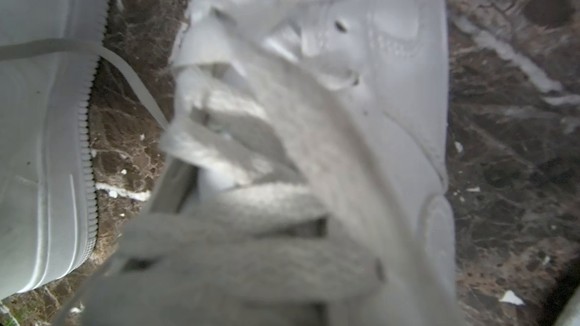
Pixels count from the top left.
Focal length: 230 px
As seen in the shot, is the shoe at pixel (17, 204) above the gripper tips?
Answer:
yep
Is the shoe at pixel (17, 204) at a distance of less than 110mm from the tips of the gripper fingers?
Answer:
nope
